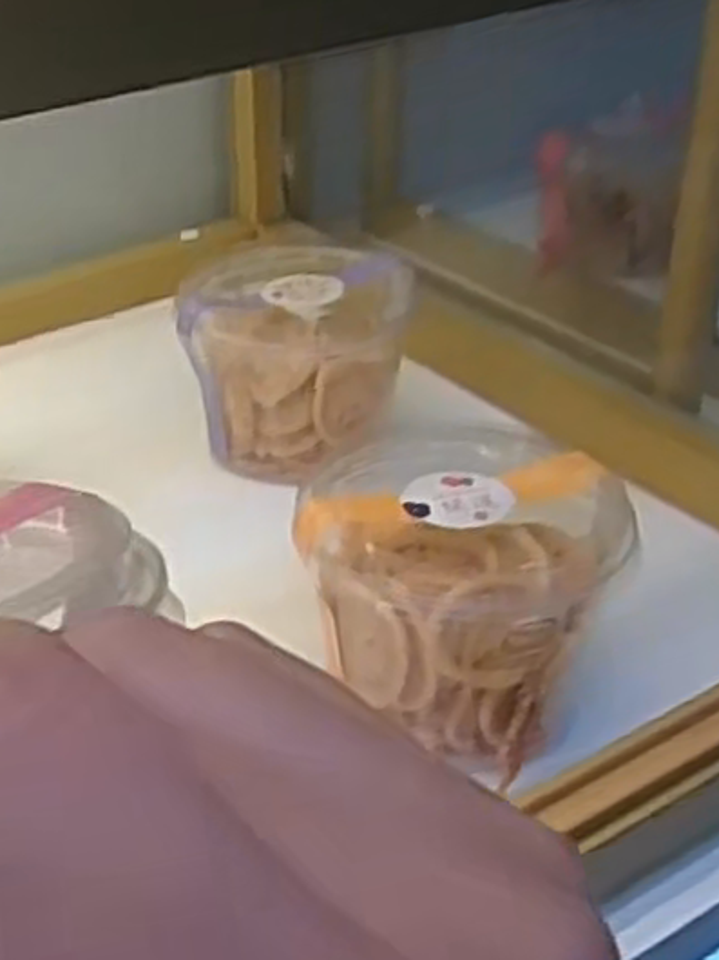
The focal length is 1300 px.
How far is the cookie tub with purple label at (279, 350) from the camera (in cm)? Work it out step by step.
Opposite edges: (174, 306), (410, 306)
Real size ≈ 11.8 cm
Size in pixels = 410 - 174 = 236 px
Depth = focal length × real size / size in pixels = 1300 × 11.8 / 236 = 65.0 cm
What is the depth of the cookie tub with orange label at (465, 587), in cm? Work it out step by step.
Opposite edges: (544, 436), (400, 726)
Real size ≈ 11.8 cm
Size in pixels = √((544 - 400)² + (726 - 436)²) = 324 px
Depth = focal length × real size / size in pixels = 1300 × 11.8 / 324 = 47.3 cm
